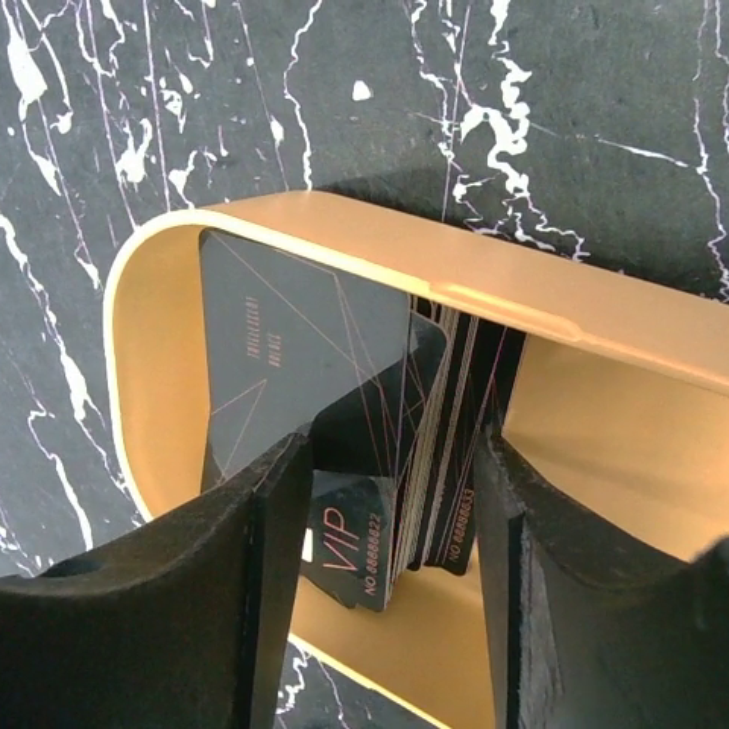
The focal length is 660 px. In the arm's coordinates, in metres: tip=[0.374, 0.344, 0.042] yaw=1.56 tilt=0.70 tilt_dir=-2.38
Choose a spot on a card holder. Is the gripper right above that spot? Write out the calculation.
Card holder: pixel (716, 421)
Going straight down, the gripper lands at: (390, 449)
Gap right in the image ≈ 0.064 m
Gap up in the image ≈ 0.013 m
Image right, in the arm's axes = (cos(yaw), sin(yaw)) = (cos(1.56), sin(1.56)) = (0.011, 1.000)
Image up, in the arm's axes = (-sin(yaw), cos(yaw)) = (-1.000, 0.011)
Move = gap right × image right + gap up × image up = 0.064 × (0.011, 1.000) + 0.013 × (-1.000, 0.011) = (-0.012, 0.064) m
Target = tip + move = (0.374, 0.344) + (-0.012, 0.064) = (0.362, 0.408) m
Length of the move = √((-0.012)² + 0.064²) = 0.065 m
Lined up (within 0.02 m)? 0.065 ≥ 0.02, so no
